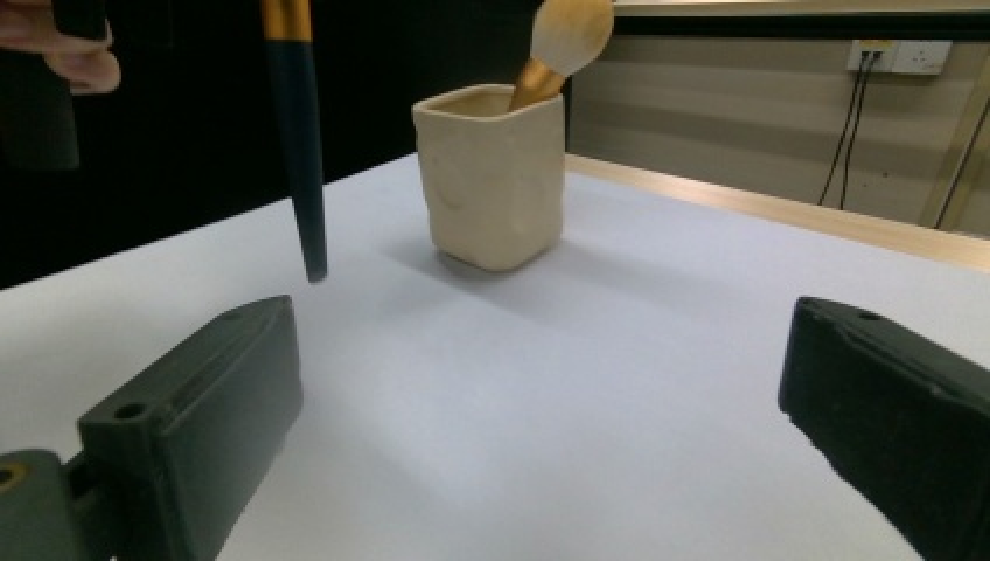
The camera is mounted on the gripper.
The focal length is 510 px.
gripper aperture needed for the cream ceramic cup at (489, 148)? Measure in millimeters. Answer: About 97 millimeters
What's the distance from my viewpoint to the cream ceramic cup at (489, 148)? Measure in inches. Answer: About 11.8 inches
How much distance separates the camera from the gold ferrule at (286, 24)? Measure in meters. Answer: About 0.170 meters
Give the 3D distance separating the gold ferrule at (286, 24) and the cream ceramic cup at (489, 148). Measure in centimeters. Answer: About 14.7 centimeters
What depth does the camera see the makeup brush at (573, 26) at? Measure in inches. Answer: About 11.7 inches
